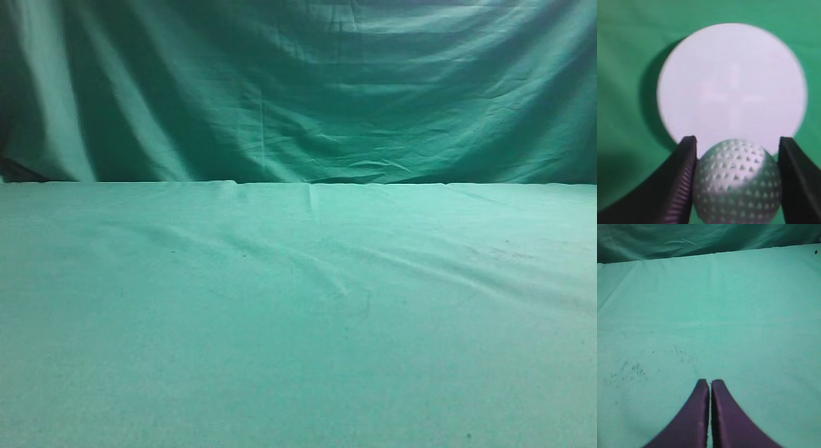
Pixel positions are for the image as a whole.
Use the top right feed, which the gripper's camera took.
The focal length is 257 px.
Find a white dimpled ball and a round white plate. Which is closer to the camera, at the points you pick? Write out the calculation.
White dimpled ball: at (738, 179), depth ≈ 9.7 cm
Round white plate: at (731, 85), depth ≈ 21.3 cm
Compare the depths: 9.7 < 21.3
Answer: white dimpled ball
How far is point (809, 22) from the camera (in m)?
0.213
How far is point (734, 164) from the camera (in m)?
0.100
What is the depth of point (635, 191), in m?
0.076
